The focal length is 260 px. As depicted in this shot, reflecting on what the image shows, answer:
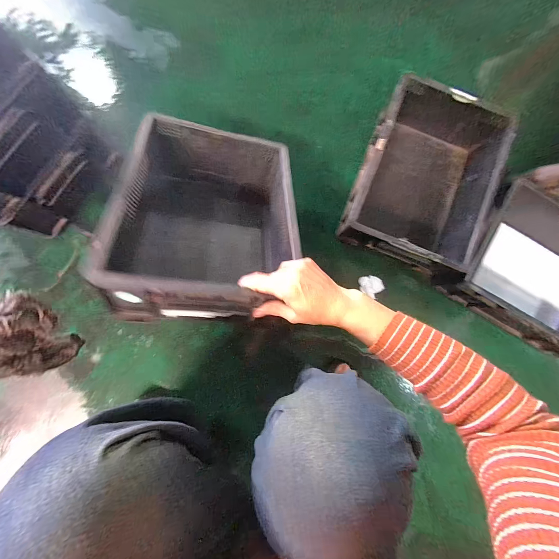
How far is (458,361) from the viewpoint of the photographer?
0.259 meters

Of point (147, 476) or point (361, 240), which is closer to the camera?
point (147, 476)

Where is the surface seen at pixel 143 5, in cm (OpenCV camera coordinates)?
(-33.4, -67.2, 63.1)

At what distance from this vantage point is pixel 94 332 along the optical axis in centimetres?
56.0

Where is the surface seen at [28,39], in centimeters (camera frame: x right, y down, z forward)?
(-57.9, -55.2, 59.1)

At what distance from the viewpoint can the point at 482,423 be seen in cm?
24.2

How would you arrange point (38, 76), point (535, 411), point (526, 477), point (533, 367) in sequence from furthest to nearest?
1. point (533, 367)
2. point (38, 76)
3. point (535, 411)
4. point (526, 477)

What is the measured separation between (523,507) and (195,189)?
1.859 ft

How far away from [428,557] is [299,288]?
2.386 feet

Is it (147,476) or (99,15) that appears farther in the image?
(99,15)

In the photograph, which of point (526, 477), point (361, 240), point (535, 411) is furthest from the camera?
point (361, 240)

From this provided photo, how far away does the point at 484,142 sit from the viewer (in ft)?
1.853

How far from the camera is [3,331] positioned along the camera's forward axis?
26.7 centimetres

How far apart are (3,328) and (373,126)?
75.5 centimetres

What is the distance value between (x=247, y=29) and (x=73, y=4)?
0.417 metres

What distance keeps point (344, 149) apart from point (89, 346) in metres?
0.737

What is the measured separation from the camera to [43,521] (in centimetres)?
15.9

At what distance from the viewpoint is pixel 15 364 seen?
11.28 inches

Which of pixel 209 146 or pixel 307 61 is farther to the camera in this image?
pixel 307 61

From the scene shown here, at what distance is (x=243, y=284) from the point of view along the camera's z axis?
1.007 feet

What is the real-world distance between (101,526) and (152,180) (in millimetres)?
445

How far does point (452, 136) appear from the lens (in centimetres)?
60.6

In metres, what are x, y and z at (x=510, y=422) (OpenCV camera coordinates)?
(0.206, 0.128, 0.228)
